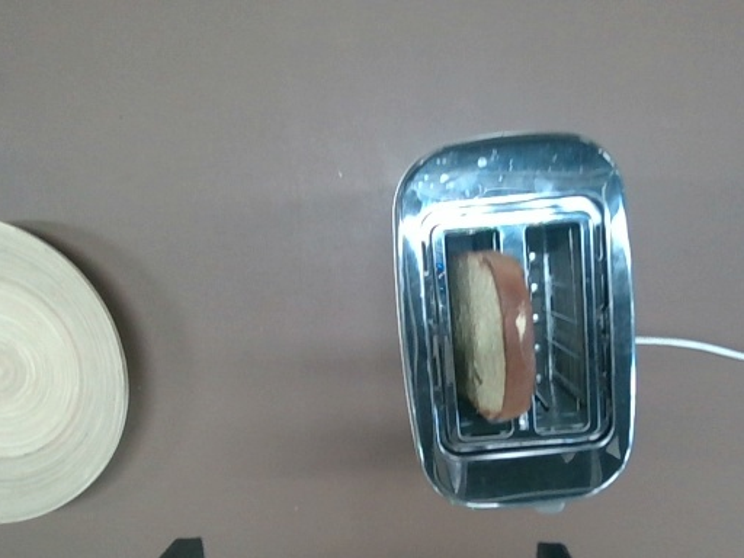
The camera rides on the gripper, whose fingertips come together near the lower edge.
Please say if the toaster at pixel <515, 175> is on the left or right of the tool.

My answer: right.

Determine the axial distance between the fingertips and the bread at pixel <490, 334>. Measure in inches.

Estimated 7.0 inches.

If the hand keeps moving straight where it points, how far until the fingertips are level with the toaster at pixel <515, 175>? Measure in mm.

Approx. 205 millimetres.

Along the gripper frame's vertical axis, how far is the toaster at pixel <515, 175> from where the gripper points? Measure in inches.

You'd move 5.8 inches up.

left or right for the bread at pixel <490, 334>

Should be right.

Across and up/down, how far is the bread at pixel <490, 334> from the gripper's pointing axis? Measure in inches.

You'd move 2.3 inches right and 1.9 inches up.

